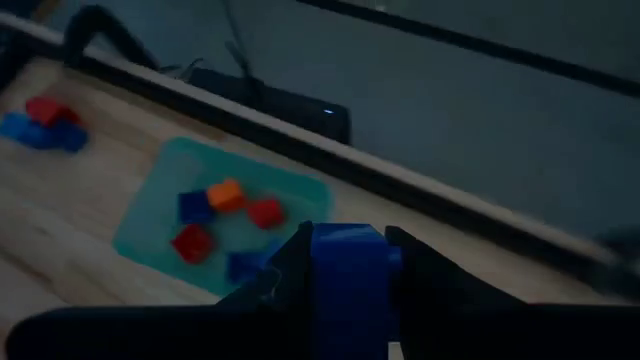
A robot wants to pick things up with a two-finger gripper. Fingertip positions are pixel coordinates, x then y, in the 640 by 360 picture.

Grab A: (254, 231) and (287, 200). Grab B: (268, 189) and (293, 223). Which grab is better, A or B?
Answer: A

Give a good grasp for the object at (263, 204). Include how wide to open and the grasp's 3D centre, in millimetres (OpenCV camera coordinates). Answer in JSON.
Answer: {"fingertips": [[262, 195], [279, 233]], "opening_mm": 46, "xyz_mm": [-56, 34, 346]}

